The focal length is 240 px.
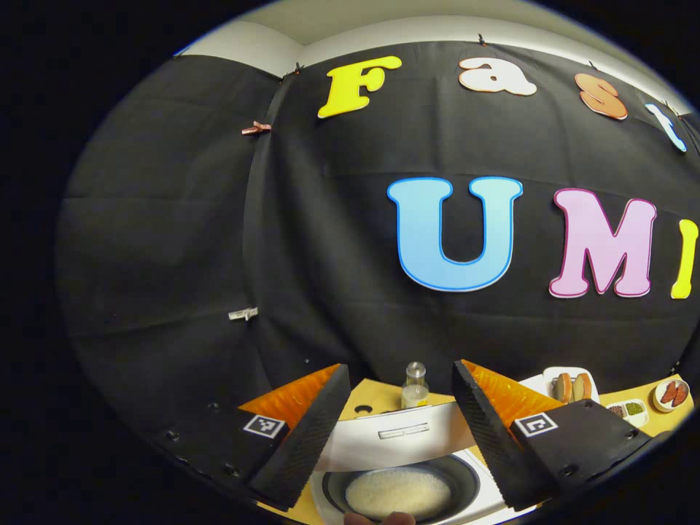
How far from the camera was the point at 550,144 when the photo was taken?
34.4 centimetres

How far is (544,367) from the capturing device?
39.8 cm

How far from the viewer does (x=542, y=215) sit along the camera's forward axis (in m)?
0.391

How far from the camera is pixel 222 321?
26.77 inches

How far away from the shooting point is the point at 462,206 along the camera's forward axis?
1.578ft

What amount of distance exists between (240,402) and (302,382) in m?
0.846

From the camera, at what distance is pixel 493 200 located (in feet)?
1.457

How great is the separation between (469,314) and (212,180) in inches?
34.80

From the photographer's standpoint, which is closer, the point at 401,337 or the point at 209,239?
the point at 401,337

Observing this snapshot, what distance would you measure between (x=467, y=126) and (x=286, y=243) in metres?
0.645

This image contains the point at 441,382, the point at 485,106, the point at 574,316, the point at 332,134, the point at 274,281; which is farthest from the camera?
the point at 274,281

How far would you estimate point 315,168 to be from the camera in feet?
2.131

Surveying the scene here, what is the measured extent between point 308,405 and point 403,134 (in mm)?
651

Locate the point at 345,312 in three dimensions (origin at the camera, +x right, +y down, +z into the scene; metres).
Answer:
(-0.017, 0.161, 0.651)

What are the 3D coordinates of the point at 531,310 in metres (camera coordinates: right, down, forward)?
(0.428, 0.132, 0.421)

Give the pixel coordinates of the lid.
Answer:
(396, 436)

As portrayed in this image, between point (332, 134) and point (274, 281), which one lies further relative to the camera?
point (274, 281)

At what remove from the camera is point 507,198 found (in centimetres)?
42.7
